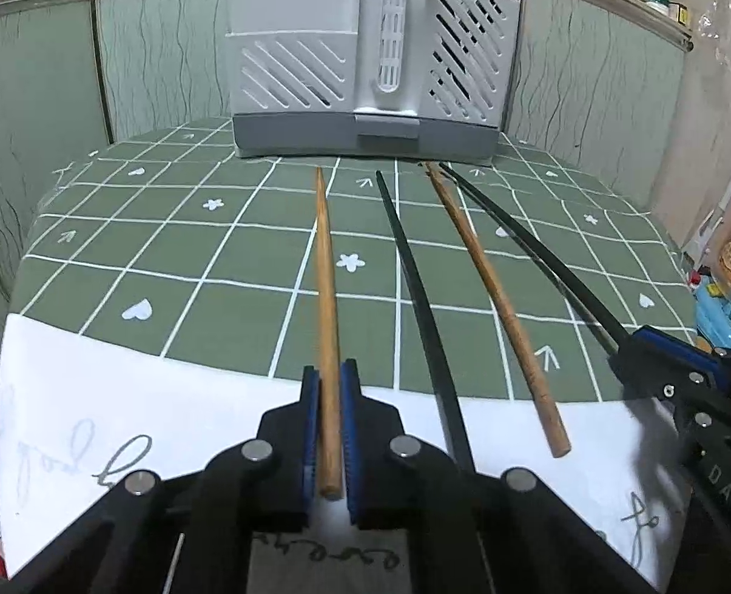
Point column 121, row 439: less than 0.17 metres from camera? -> yes
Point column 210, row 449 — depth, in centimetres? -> 11
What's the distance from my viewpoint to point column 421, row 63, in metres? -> 0.26
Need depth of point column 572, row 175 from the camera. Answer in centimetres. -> 35
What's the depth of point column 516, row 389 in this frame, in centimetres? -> 14
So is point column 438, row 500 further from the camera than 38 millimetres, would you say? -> yes
